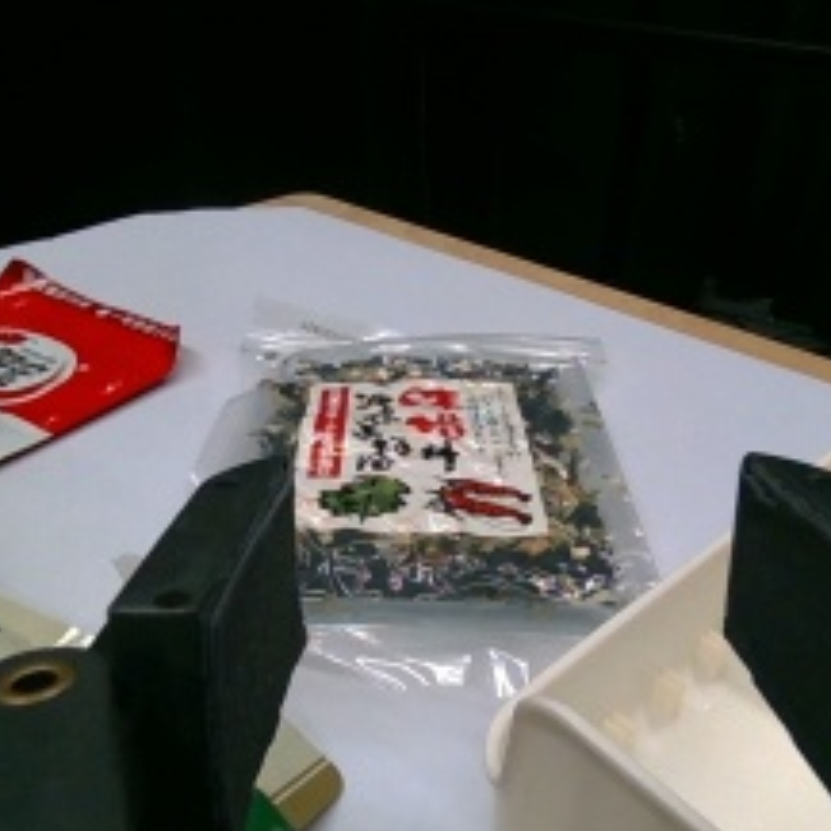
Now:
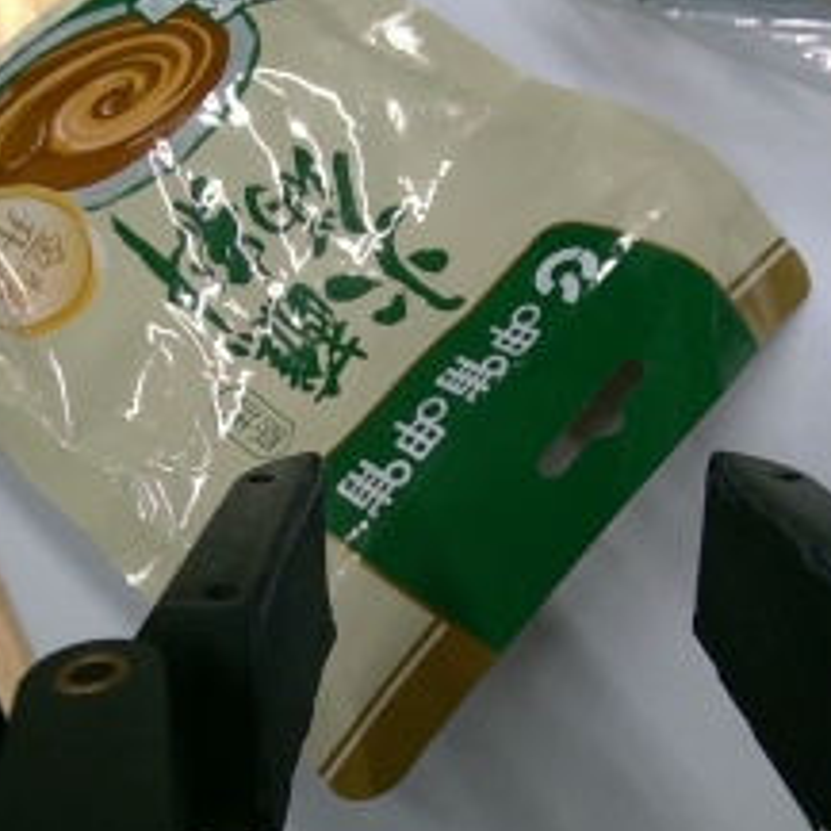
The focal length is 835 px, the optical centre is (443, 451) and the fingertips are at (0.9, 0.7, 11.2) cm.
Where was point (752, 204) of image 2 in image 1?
[300, 738]
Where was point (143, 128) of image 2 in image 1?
out of view
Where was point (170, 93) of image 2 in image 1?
out of view
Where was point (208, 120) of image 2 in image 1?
out of view
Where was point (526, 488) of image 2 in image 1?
out of view
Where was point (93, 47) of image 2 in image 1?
out of view
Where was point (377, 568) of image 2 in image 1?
out of view
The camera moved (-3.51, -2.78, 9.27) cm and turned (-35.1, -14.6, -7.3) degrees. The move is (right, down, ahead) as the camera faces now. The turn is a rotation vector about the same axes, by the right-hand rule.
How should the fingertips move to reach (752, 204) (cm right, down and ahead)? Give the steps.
In image 1: (300, 738)
Lens distortion: small
With the camera's turn undone = (300, 738) rotated by (35.1, 14.6, 7.3) degrees = (520, 201)
Parallax in x = 520 − 752 = -232 px
Pixels from centre = 520 − 443 = 77 px
Depth = (focal length × move right − pixels from centre × move ahead) / parallax = (835 × (-3.51) − 77 × 9.27) / (-232) = (-2930.85 − 713.79) / (-232) = -3644.64 / (-232) = 15.7 cm
Right of the camera = (x − centre x) × depth / focal length = (752 − 443) × 15.7 / 835 = 5.8 cm
Down from the camera = (y − centre y) × depth / focal length = (204 − 451) × 15.7 / 835 = -4.6 cm
Offset = (right, down, depth) − fingertips = (5.8, -4.6, 15.7) − (0.9, 0.7, 11.2) = (4.9, -5.3, 4.5) cm
Is that point where the fingertips would close? no
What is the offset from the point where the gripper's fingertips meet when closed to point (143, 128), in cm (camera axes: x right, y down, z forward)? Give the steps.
In image 1: out of view, so can't triangulate
Depth ≈ 16.3 cm
Right of the camera = (x − centre x) × depth / focal length = (143 − 443) × 16.3 / 835 = -5.9 cm
Down from the camera = (y − centre y) × depth / focal length = (128 − 451) × 16.3 / 835 = -6.3 cm
Offset = (right, down, depth) − fingertips = (-5.9, -6.3, 16.3) − (0.9, 0.7, 11.2) = (-6.8, -7.0, 5.1) cm
Is that point where the fingertips would close? no
